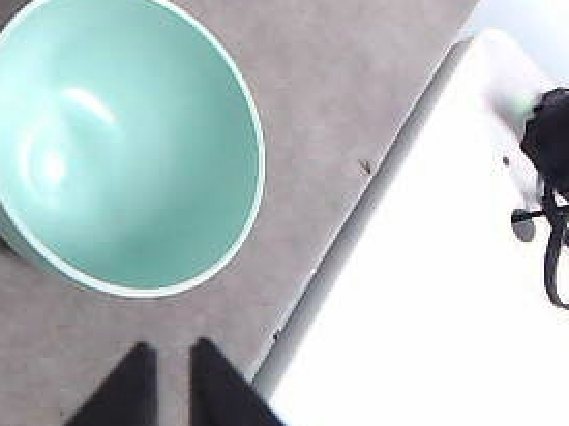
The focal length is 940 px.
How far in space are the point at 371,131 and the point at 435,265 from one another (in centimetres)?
7.6

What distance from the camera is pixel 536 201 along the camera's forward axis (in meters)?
0.56

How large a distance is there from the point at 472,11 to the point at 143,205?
0.29m

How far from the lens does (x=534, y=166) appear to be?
0.57m

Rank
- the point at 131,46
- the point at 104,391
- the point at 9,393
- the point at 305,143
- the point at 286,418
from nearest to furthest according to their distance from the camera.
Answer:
the point at 104,391
the point at 9,393
the point at 131,46
the point at 286,418
the point at 305,143

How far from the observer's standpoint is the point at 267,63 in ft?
1.52

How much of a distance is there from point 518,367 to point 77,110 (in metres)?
0.27

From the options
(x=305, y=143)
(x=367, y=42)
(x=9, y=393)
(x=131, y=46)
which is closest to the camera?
(x=9, y=393)

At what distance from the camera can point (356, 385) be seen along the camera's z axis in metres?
0.45

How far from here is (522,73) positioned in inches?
22.99

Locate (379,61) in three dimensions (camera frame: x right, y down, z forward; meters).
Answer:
(0.051, -0.083, 0.513)

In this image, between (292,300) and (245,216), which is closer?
(245,216)

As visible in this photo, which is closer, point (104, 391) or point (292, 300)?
point (104, 391)

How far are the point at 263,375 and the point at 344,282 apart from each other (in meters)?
0.06

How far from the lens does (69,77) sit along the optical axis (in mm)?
378

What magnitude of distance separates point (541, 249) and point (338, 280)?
0.15 m

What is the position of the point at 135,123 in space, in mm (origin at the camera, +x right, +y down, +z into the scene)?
(-63, -38, 392)

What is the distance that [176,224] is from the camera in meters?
0.38

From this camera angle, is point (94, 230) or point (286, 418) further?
point (286, 418)

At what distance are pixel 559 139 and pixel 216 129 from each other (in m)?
0.25

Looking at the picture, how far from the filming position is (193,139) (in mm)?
389

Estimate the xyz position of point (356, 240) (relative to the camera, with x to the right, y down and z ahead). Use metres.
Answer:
(0.035, 0.014, 0.473)

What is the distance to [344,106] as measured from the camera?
1.601 feet
